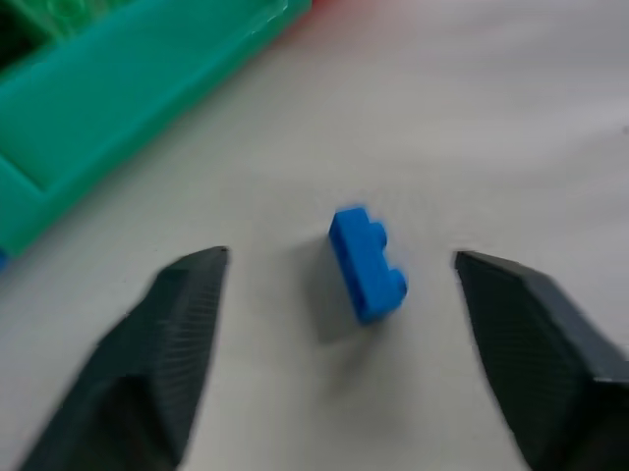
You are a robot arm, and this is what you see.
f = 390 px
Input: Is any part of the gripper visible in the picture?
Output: Yes, two dark gripper fingers are visible.
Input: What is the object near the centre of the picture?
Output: It is a small blue toy brick with two studs.
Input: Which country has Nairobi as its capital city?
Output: Kenya
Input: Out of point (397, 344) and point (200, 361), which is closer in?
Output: point (200, 361)
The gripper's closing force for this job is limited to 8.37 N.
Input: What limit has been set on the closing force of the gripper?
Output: The closing force is limited to 8.37 N.
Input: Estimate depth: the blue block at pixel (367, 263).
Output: 0.113 meters
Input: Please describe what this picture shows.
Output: A small blue toy brick lies on a pale surface between two dark gripper fingers, with part of a green container at the upper left.
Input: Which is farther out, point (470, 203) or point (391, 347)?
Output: point (470, 203)
